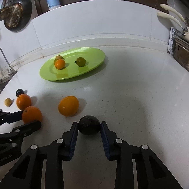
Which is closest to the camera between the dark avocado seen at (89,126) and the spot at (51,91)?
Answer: dark avocado seen at (89,126)
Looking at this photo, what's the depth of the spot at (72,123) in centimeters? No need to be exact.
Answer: 14
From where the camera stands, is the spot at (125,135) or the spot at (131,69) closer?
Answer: spot at (125,135)
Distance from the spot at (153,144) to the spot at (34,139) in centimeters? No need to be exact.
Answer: 20
